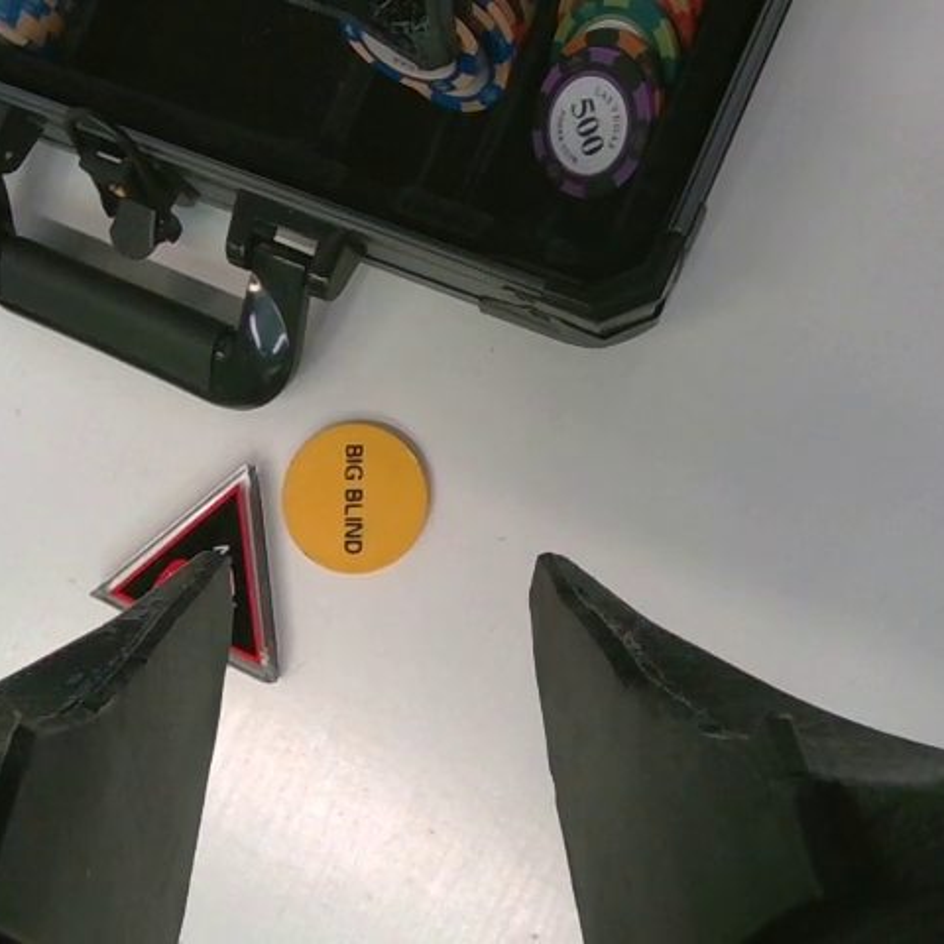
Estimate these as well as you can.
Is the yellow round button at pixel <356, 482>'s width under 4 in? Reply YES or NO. YES
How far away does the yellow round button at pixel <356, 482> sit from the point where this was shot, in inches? 10.6 in
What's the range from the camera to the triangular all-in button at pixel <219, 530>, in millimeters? 276 mm
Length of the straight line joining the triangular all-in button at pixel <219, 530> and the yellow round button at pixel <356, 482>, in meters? 0.048 m
